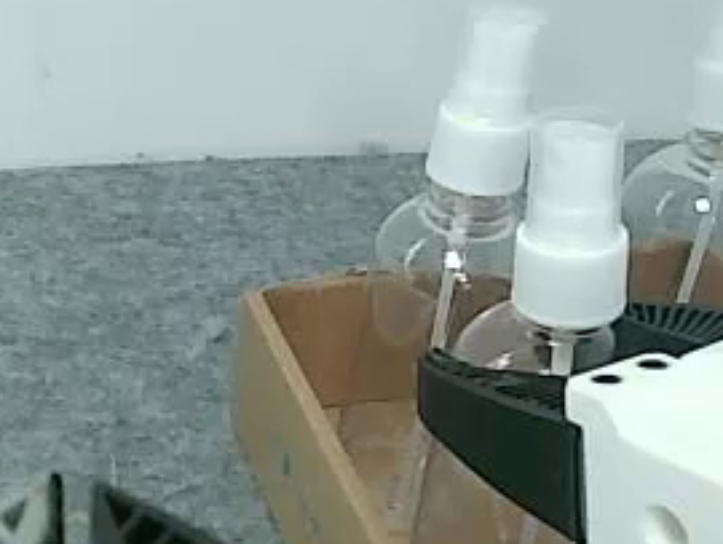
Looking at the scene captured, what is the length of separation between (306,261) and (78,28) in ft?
0.41

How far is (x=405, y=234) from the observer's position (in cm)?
31.2

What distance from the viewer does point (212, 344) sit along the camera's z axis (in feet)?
1.36

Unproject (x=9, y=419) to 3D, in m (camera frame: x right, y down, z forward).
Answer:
(-0.109, 0.046, 0.364)

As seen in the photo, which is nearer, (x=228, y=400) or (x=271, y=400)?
(x=271, y=400)

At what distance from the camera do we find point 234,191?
500 millimetres

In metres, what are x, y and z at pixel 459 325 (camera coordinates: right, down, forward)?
(0.025, 0.014, 0.321)

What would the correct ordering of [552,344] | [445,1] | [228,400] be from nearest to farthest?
[552,344] < [228,400] < [445,1]

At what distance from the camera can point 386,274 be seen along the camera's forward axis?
31.8 cm

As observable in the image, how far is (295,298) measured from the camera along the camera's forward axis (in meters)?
0.35

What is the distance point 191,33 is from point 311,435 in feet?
0.74

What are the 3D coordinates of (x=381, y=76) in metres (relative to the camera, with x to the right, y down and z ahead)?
(0.008, -0.083, 0.521)

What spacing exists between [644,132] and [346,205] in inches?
6.42

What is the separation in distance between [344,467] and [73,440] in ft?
0.35

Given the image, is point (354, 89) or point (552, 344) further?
point (354, 89)

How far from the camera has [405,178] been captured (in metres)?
0.53

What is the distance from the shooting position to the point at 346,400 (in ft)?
1.26

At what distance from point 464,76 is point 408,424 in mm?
132

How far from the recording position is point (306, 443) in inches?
12.37

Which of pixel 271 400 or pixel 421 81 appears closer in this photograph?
pixel 271 400

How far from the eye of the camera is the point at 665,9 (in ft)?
1.80

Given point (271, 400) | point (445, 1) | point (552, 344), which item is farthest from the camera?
point (445, 1)

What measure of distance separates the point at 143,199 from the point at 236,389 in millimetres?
139
